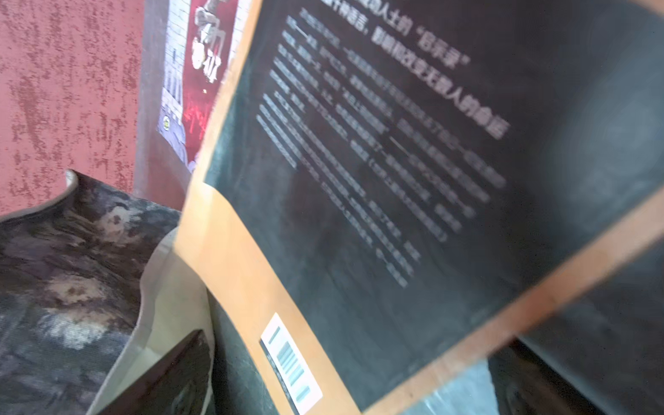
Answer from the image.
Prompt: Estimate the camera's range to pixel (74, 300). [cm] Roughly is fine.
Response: It's about 22 centimetres away.

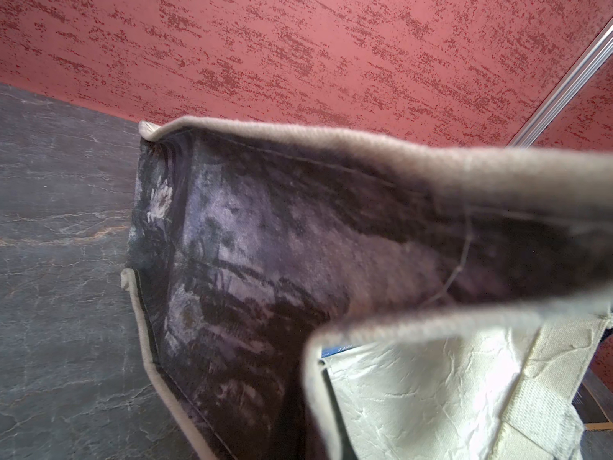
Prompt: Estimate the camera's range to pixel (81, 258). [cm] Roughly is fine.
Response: It's about 26 centimetres away.

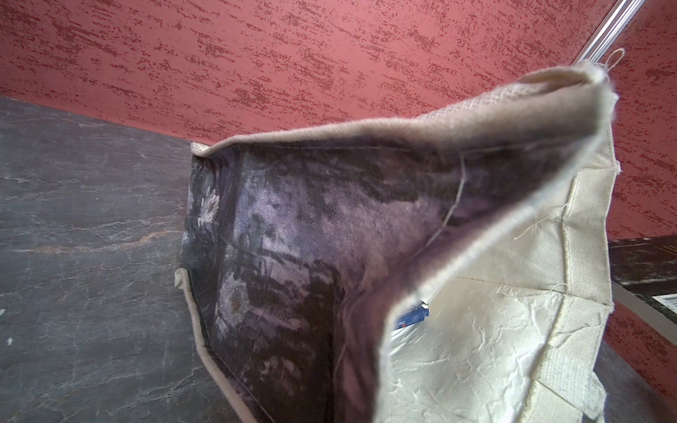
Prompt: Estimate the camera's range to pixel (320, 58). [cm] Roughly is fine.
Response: It's about 48 centimetres away.

